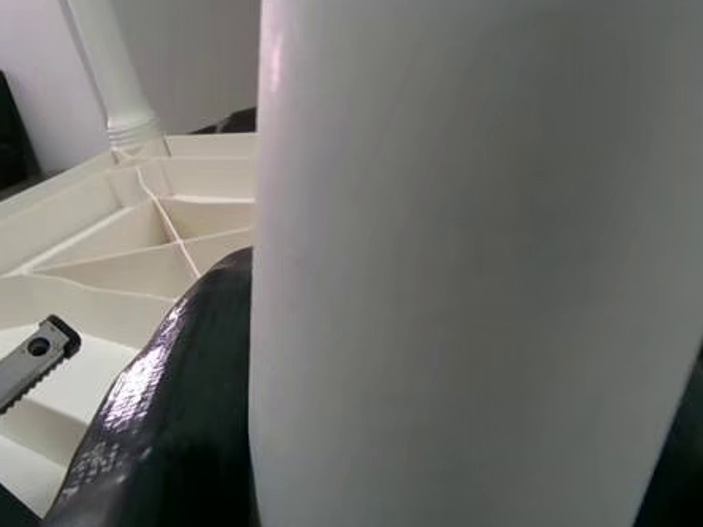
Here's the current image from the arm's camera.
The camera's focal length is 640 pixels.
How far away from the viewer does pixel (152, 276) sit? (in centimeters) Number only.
34.5
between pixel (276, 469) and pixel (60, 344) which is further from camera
pixel (60, 344)
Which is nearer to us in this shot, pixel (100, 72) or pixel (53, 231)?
pixel (53, 231)
